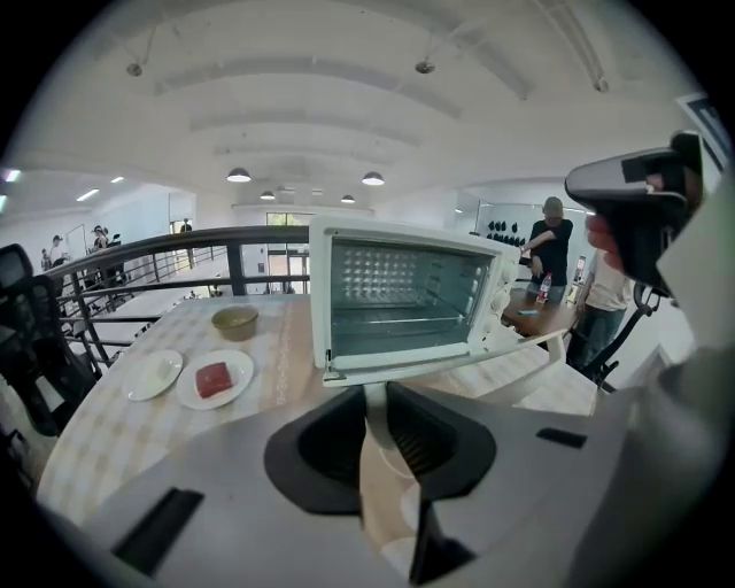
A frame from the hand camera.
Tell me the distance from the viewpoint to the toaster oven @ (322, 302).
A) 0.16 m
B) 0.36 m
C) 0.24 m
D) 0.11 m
C
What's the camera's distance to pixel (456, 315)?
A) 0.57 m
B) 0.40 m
B
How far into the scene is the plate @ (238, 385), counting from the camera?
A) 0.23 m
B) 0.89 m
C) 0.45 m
A
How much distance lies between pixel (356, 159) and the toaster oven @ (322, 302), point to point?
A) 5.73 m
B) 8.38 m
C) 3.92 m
A
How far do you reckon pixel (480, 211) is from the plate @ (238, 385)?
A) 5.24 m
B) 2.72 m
A
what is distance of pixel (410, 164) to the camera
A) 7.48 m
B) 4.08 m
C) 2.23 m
B
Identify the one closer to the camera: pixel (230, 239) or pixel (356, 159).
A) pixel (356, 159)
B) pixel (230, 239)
B
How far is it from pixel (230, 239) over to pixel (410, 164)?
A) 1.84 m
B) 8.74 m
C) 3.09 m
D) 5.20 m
D
